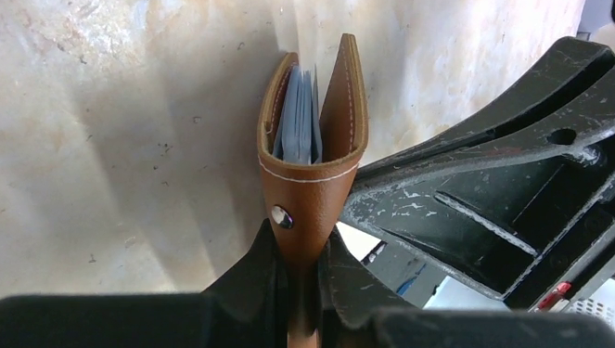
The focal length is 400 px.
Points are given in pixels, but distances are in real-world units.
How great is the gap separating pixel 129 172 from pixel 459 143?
114 mm

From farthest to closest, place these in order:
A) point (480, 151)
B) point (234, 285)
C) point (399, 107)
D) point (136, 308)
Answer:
1. point (399, 107)
2. point (480, 151)
3. point (234, 285)
4. point (136, 308)

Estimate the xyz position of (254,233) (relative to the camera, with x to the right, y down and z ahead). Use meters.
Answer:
(-0.022, 0.025, 0.168)

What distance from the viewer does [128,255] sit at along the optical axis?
0.413 ft

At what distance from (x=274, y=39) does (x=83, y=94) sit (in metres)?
0.068

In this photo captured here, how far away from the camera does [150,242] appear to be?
5.15 inches

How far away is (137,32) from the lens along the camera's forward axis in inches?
4.22

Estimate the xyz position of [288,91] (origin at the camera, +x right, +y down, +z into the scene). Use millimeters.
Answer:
(-6, -25, 124)

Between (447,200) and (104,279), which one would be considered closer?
(104,279)

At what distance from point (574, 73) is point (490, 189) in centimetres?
5.5

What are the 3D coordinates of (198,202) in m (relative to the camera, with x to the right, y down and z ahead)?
(-0.039, 0.010, 0.141)

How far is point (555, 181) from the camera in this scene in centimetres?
15.4

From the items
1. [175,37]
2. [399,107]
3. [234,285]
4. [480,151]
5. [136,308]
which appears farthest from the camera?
[399,107]

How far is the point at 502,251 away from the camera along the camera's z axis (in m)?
0.161

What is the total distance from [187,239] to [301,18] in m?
0.092

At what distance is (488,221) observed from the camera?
0.148 metres

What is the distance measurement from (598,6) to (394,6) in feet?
1.701

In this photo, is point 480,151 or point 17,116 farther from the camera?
point 480,151

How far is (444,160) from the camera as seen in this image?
139 mm

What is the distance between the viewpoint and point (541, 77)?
0.160 meters

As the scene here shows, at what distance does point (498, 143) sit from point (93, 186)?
5.22 inches

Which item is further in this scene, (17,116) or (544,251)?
(544,251)

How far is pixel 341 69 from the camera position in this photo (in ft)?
0.395
